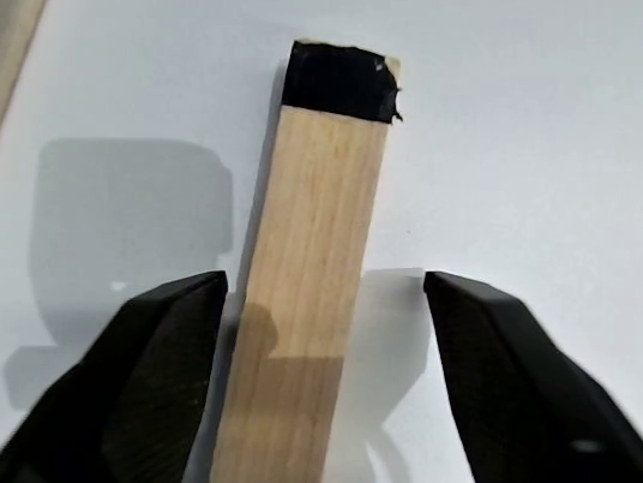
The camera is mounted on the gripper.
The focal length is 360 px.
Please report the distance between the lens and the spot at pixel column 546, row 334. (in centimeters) 6.3 cm.
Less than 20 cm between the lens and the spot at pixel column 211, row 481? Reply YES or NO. YES.
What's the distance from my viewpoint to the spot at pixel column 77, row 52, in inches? 4.6 in.
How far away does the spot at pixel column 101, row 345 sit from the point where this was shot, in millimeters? 64 mm.
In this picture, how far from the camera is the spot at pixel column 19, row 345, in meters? 0.106 m.
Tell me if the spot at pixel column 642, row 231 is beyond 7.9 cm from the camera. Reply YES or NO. YES.
